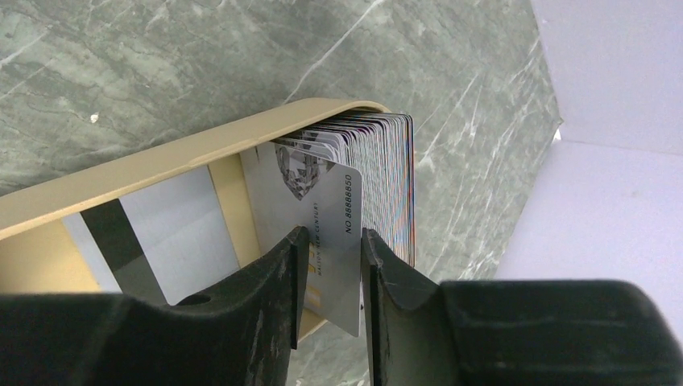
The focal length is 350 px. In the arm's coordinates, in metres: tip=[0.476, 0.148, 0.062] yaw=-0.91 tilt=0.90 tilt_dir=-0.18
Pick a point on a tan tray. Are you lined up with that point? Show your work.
Tan tray: at (43, 267)
Spot straight below the gripper: (334, 235)
Error right in the image ≈ -0.093 m
Error up in the image ≈ 0.000 m
Image right, in the arm's axes = (cos(yaw), sin(yaw)) = (cos(-0.91), sin(-0.91)) = (0.614, -0.790)
Image up, in the arm's axes = (-sin(yaw), cos(yaw)) = (0.790, 0.614)
Move = error right × image right + error up × image up = -0.093 × (0.614, -0.790) + 0.000 × (0.790, 0.614) = (-0.057, 0.073) m
Target = tip + move = (0.476, 0.148) + (-0.057, 0.073) = (0.419, 0.221) m
Length of the move = √((-0.057)² + 0.073²) = 0.093 m
Lined up (within 0.02 m)? 0.093 ≥ 0.02, so no
